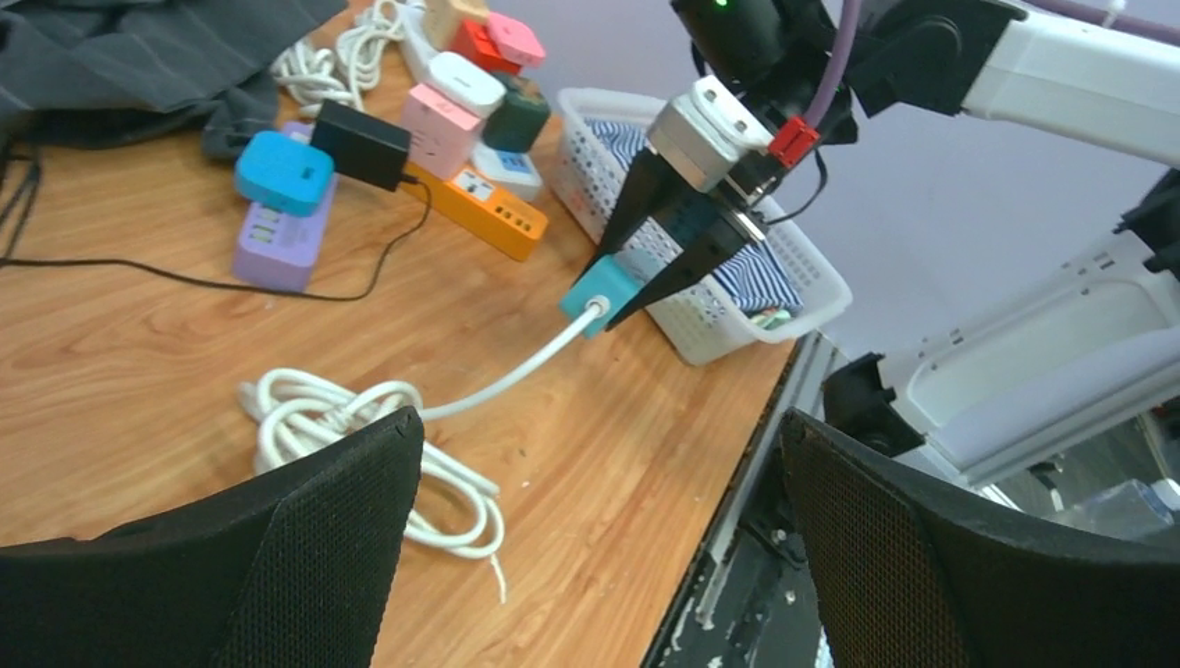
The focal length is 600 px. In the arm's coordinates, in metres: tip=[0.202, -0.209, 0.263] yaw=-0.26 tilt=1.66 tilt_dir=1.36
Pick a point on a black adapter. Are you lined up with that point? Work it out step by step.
Black adapter: at (366, 142)
Where the gripper would land if lowered vertically: below the image
Gap right in the image ≈ -0.114 m
Gap up in the image ≈ 0.344 m
Image right, in the arm's axes = (cos(yaw), sin(yaw)) = (cos(-0.26), sin(-0.26)) = (0.966, -0.257)
Image up, in the arm's axes = (-sin(yaw), cos(yaw)) = (0.257, 0.966)
Move = gap right × image right + gap up × image up = -0.114 × (0.966, -0.257) + 0.344 × (0.257, 0.966) = (-0.022, 0.362) m
New position = tip + move = (0.202, -0.209) + (-0.022, 0.362) = (0.180, 0.153) m
Distance to move = √((-0.022)² + 0.362²) = 0.363 m
Lined up (within 0.02 m)? 0.363 ≥ 0.02, so no
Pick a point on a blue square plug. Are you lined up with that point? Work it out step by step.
Blue square plug: at (284, 167)
Where the gripper would land if lowered vertically: below the image
Gap right in the image ≈ -0.157 m
Gap up in the image ≈ 0.301 m
Image right, in the arm's axes = (cos(yaw), sin(yaw)) = (cos(-0.26), sin(-0.26)) = (0.966, -0.257)
Image up, in the arm's axes = (-sin(yaw), cos(yaw)) = (0.257, 0.966)
Move = gap right × image right + gap up × image up = -0.157 × (0.966, -0.257) + 0.301 × (0.257, 0.966) = (-0.074, 0.331) m
New position = tip + move = (0.202, -0.209) + (-0.074, 0.331) = (0.128, 0.122) m
Distance to move = √((-0.074)² + 0.331²) = 0.339 m
Lined up (within 0.02 m)? 0.339 ≥ 0.02, so no
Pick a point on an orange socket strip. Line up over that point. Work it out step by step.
Orange socket strip: at (484, 209)
Where the gripper would land if lowered vertically: below the image
Gap right in the image ≈ -0.007 m
Gap up in the image ≈ 0.389 m
Image right, in the arm's axes = (cos(yaw), sin(yaw)) = (cos(-0.26), sin(-0.26)) = (0.966, -0.257)
Image up, in the arm's axes = (-sin(yaw), cos(yaw)) = (0.257, 0.966)
Move = gap right × image right + gap up × image up = -0.007 × (0.966, -0.257) + 0.389 × (0.257, 0.966) = (0.093, 0.378) m
New position = tip + move = (0.202, -0.209) + (0.093, 0.378) = (0.295, 0.169) m
Distance to move = √(0.093² + 0.378²) = 0.389 m
Lined up before the move (within 0.02 m)? 0.389 ≥ 0.02, so no
